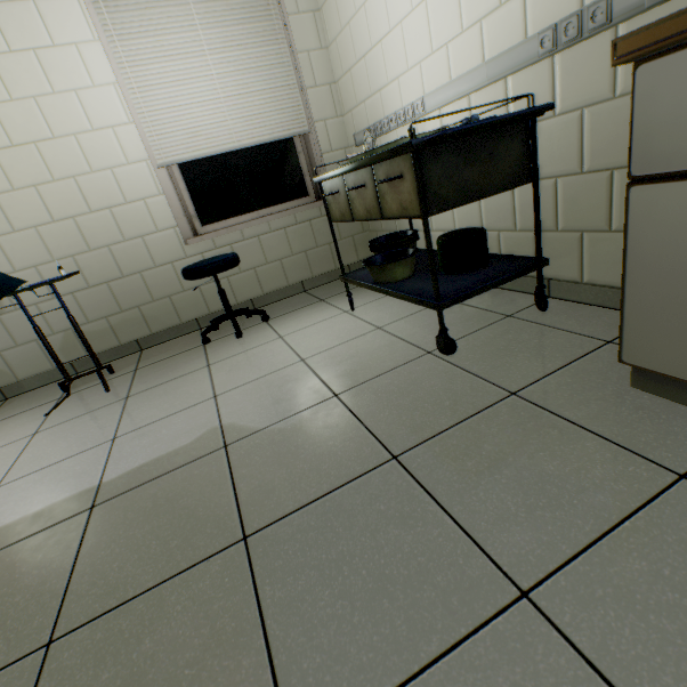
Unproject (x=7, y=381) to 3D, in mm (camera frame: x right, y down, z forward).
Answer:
(-2572, 293, 2771)

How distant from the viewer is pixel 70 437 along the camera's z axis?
190 cm

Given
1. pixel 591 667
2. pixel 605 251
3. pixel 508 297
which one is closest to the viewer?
pixel 591 667

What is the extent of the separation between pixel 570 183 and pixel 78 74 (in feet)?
10.3

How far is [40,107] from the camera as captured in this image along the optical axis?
95.8 inches

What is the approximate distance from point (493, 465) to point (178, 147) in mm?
3024

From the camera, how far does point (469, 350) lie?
1.67m

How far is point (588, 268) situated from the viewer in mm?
1734

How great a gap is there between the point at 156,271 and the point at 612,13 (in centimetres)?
303

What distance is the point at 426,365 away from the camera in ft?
5.41

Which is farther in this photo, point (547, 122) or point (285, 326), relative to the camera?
point (285, 326)

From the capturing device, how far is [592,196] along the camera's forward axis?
1.59 metres

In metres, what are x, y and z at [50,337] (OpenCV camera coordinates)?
(-2.26, -0.05, 2.80)

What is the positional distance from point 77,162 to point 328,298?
80.6 inches

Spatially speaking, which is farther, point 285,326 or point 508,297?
point 285,326

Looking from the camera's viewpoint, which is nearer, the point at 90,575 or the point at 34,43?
the point at 90,575

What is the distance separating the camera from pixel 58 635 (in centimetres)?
90

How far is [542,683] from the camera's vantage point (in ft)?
2.00

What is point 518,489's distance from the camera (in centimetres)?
95

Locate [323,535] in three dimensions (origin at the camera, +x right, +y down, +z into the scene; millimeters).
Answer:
(-53, 513, 974)

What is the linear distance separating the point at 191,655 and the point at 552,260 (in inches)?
82.5

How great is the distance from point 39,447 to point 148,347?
1.30m

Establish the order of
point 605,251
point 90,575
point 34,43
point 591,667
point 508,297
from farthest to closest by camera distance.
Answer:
point 34,43
point 508,297
point 605,251
point 90,575
point 591,667
